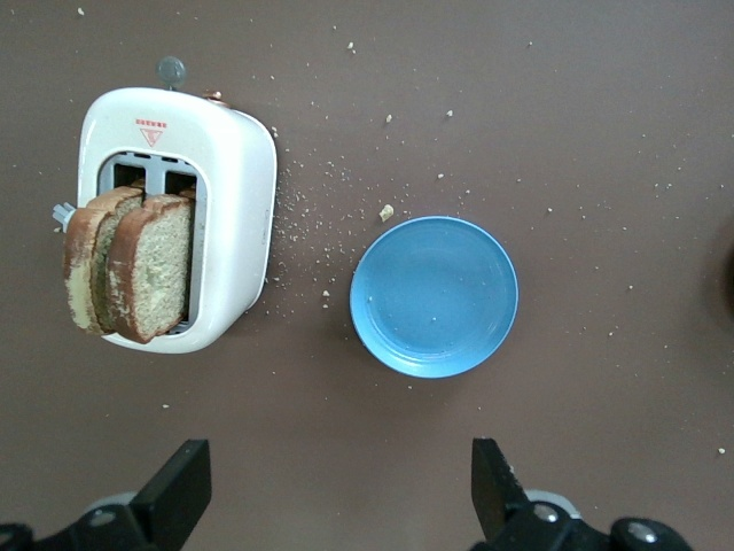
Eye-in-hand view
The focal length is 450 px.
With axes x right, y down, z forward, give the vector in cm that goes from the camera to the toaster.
(-15.4, -11.0, 34.4)

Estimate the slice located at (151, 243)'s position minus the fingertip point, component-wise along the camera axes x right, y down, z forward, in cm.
(-14.6, -8.8, 15.1)

